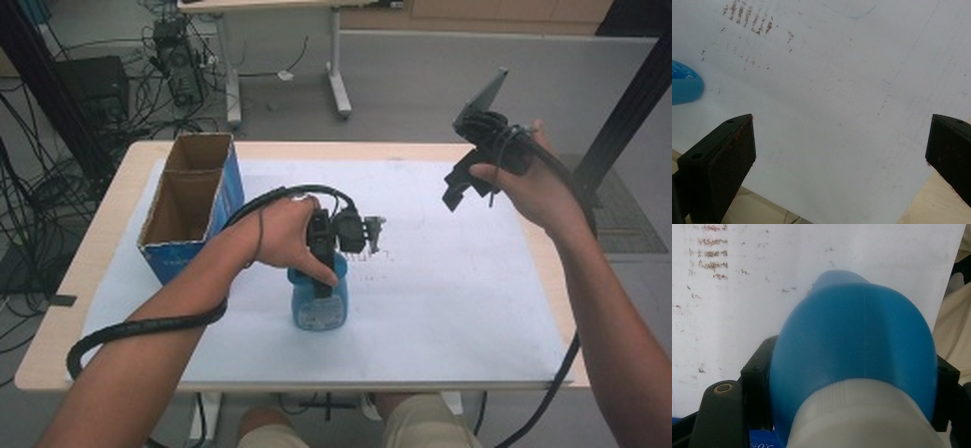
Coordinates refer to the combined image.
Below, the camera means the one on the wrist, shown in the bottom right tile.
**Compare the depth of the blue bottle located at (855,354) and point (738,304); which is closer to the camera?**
blue bottle located at (855,354)

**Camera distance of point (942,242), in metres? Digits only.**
0.196

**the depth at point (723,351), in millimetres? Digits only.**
236

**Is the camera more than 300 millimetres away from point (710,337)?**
no

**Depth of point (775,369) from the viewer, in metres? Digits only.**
0.077

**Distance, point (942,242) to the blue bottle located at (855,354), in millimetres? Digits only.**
191

